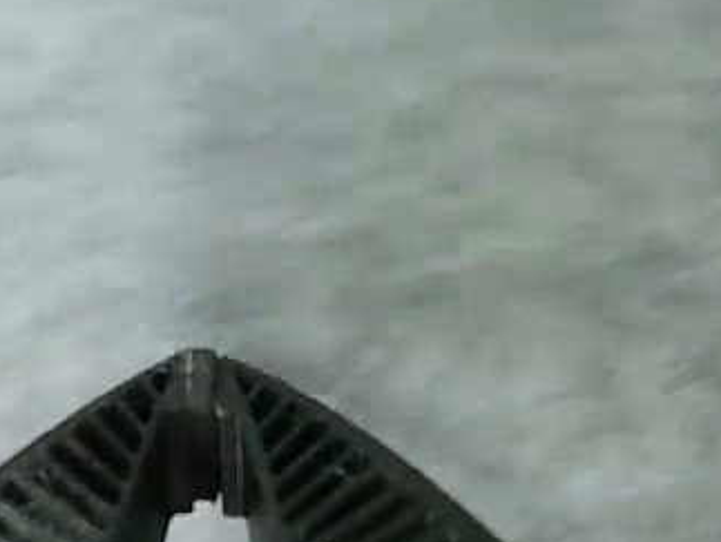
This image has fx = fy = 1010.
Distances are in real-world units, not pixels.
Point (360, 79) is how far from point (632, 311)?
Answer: around 47 millimeters
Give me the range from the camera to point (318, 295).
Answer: around 133 millimeters
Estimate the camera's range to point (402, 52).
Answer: around 125 millimeters
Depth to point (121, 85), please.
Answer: around 124 millimeters
